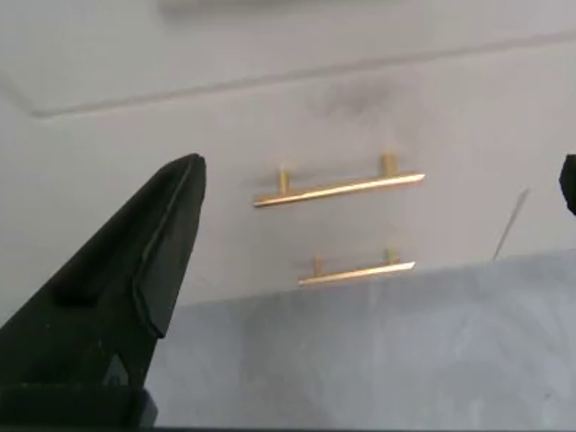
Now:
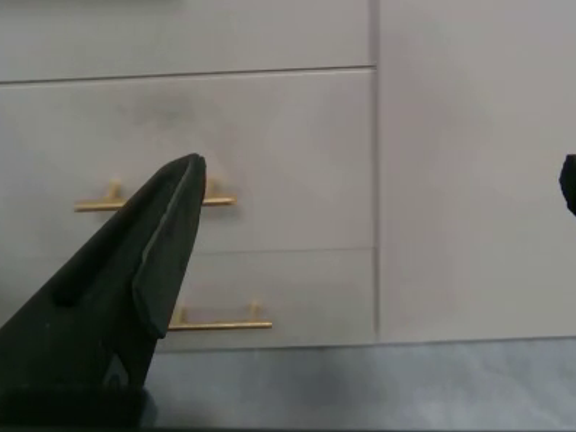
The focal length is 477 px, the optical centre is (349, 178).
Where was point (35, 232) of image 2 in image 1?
hidden
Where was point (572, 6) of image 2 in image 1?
out of view
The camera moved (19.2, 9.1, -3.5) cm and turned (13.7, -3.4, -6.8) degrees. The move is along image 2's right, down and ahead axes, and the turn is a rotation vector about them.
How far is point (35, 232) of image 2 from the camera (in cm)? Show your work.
In image 1: hidden, so can't triangulate
Estimated depth ≈ 47.2 cm
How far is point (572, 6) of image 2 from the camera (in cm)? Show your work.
In image 1: out of view, so can't triangulate
Estimated depth ≈ 31.4 cm
